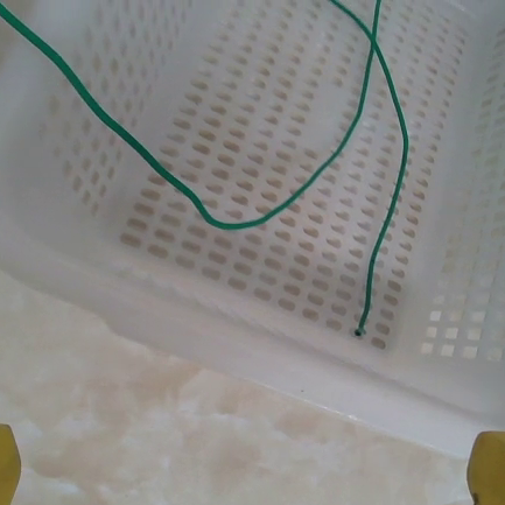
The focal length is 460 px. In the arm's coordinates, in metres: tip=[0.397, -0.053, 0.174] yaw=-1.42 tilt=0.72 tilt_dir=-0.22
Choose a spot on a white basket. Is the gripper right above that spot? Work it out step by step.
White basket: pixel (496, 321)
Spot straight below the gripper: (151, 405)
Offset right in the image ≈ 0.169 m
Offset up in the image ≈ 0.045 m
Image right, in the arm's axes = (cos(yaw), sin(yaw)) = (cos(-1.42), sin(-1.42)) = (0.150, -0.989)
Image up, in the arm's axes = (-sin(yaw), cos(yaw)) = (0.989, 0.150)
Move = offset right · image right + offset up · image up = 0.169 · (0.150, -0.989) + 0.045 · (0.989, 0.150) = (0.070, -0.160) m
New position = tip + move = (0.397, -0.053) + (0.070, -0.160) = (0.467, -0.213) m
Distance to move = √(0.070² + (-0.160)²) = 0.175 m
Lined up (within 0.02 m)? 0.175 ≥ 0.02, so no
